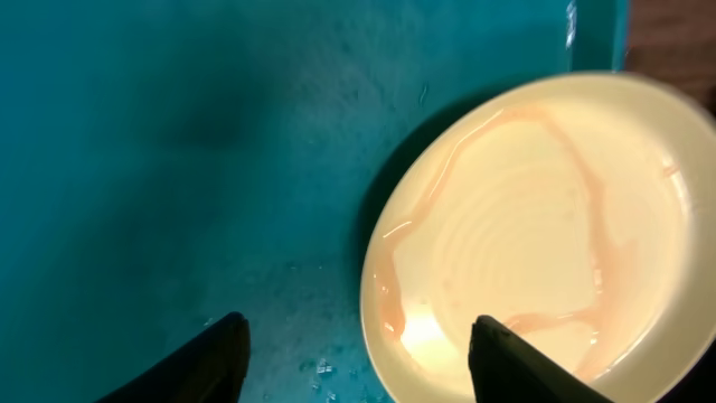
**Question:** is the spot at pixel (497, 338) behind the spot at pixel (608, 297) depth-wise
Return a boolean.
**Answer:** False

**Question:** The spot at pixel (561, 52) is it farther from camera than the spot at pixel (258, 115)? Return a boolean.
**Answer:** True

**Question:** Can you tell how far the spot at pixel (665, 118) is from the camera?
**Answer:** The spot at pixel (665, 118) sits 15.9 cm from the camera.

